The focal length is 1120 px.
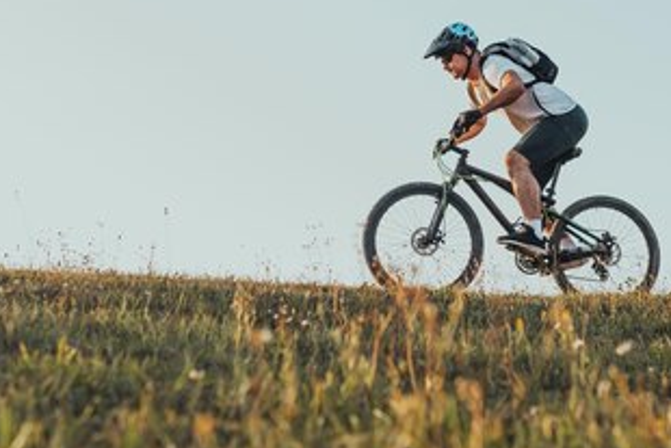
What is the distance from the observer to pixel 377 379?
5.68m

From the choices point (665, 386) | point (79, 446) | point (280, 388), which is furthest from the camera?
point (665, 386)

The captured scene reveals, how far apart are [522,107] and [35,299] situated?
213 inches

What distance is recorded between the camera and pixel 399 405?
176 inches

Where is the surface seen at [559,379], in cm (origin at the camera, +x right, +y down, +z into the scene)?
(126, 87, 628)

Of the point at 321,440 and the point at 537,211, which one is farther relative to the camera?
the point at 537,211

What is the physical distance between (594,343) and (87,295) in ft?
13.0

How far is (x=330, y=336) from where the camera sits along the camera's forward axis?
7254mm

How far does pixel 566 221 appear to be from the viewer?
11.7 metres

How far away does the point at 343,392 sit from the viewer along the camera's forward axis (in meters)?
5.19

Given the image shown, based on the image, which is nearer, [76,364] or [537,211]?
[76,364]

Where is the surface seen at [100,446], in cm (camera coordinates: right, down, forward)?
(-90, 85, 432)

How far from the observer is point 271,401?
506 centimetres

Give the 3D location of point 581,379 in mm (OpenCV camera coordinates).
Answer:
(1227, 778, 5593)

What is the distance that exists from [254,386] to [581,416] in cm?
155

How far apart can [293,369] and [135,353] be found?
4.54 feet

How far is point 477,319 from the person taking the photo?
874cm

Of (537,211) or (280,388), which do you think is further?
(537,211)

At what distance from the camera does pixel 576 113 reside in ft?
38.2

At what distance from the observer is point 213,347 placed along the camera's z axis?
257 inches

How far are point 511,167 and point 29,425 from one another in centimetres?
818

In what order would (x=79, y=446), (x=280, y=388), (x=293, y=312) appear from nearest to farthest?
(x=79, y=446)
(x=280, y=388)
(x=293, y=312)

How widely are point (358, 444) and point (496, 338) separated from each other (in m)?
2.74
